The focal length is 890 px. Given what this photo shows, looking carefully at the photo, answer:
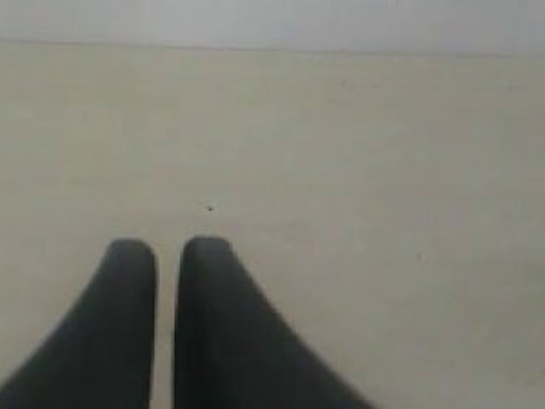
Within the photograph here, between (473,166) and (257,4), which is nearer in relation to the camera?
(473,166)

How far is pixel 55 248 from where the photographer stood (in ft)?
1.493

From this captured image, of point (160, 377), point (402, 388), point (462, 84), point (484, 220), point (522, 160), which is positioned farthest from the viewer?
point (462, 84)

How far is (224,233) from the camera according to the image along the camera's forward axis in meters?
0.476

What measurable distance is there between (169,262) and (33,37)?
613 millimetres

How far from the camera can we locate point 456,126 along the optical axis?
0.600 meters

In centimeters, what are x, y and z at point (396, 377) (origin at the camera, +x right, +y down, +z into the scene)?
(5.1, 7.1, 39.8)

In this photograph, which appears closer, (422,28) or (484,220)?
(484,220)

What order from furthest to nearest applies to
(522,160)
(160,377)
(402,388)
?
(522,160)
(402,388)
(160,377)

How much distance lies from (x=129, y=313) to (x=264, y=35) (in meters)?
0.612

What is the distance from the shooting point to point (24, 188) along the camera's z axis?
50.0 centimetres

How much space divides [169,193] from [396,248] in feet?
0.418

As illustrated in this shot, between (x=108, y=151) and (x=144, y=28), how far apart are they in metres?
0.172

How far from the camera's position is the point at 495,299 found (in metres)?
0.449

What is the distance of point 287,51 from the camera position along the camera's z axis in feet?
2.283

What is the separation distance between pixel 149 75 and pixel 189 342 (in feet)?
1.840

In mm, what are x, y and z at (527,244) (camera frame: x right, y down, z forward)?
(131, 19, 489)

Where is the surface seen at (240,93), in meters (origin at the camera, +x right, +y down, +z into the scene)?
(-0.022, -0.077, 0.623)

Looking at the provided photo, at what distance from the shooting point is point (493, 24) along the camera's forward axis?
0.695m

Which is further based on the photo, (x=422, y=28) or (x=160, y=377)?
(x=422, y=28)

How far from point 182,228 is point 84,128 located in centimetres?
13.0

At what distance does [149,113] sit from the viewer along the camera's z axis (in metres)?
0.588

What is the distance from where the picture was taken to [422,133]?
1.926ft
